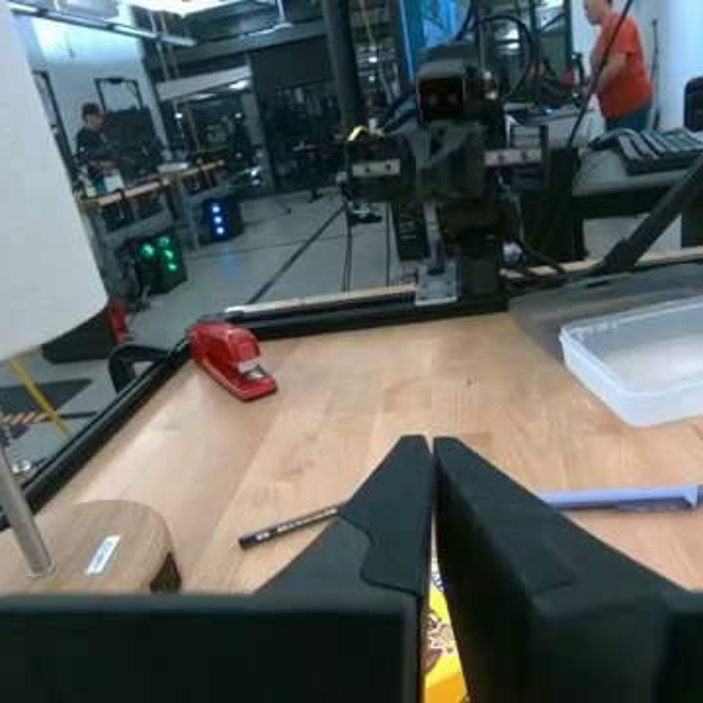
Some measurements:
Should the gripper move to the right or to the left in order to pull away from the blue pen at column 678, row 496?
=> left
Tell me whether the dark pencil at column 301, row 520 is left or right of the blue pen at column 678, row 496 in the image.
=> left
